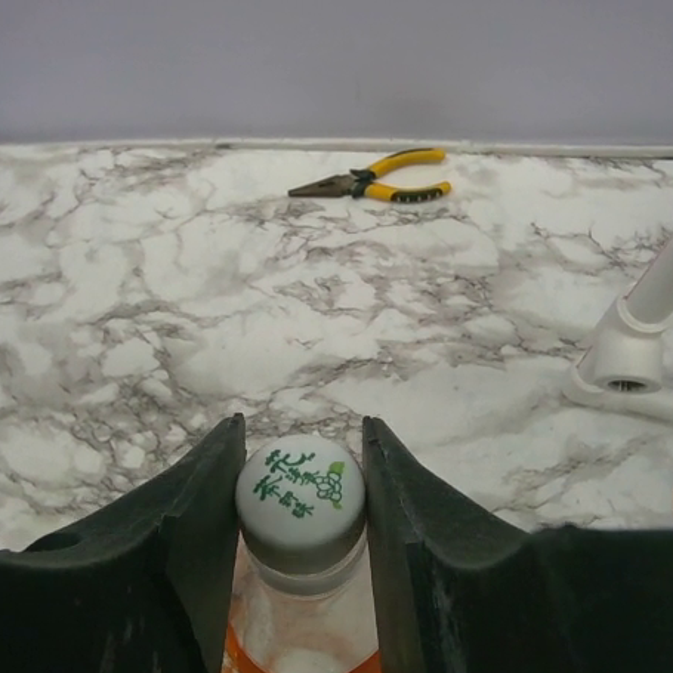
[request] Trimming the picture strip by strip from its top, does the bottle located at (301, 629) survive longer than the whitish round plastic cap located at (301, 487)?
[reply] Yes.
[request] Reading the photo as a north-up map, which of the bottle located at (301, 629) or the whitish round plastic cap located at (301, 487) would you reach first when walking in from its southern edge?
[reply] The bottle.
